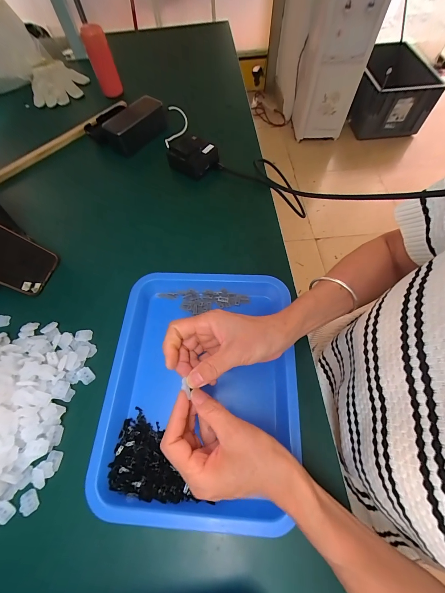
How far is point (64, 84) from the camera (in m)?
0.658
